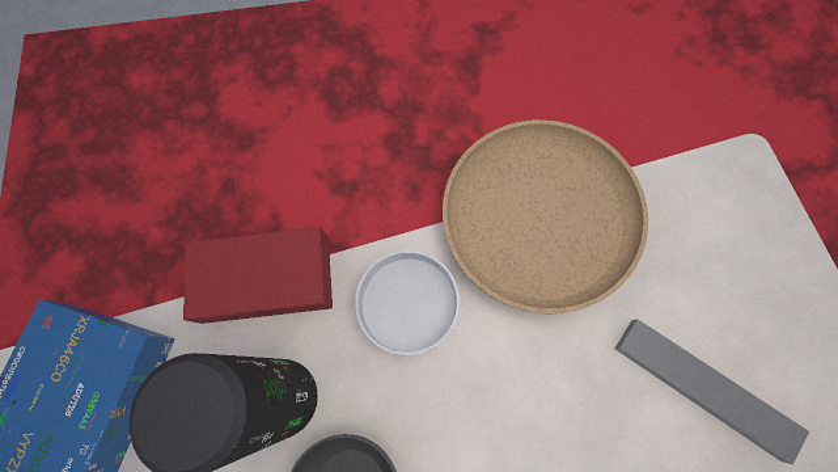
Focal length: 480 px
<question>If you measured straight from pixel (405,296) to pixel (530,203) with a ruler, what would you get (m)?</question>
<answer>0.118</answer>
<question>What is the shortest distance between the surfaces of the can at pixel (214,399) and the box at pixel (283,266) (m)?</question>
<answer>0.032</answer>
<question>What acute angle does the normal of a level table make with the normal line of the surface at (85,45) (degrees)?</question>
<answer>0</answer>
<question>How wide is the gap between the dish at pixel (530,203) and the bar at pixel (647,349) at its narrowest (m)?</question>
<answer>0.025</answer>
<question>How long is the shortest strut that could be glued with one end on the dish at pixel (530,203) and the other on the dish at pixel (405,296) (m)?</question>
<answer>0.008</answer>
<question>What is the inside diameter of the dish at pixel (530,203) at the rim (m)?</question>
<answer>0.139</answer>
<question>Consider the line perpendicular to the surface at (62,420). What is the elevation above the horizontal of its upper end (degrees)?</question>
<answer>90</answer>
